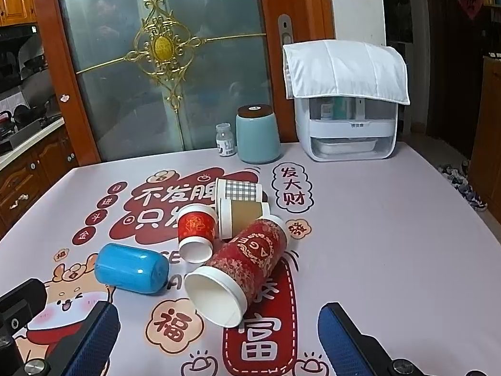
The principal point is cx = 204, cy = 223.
With axes x right, y down, z forward, give the vector in m that goes from the camera to the teal canister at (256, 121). (0.095, -0.266, 0.677)
Find the small white bottle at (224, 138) in the camera frame (x right, y down, z forward) and report its coordinates in m. (0.019, -0.255, 0.789)
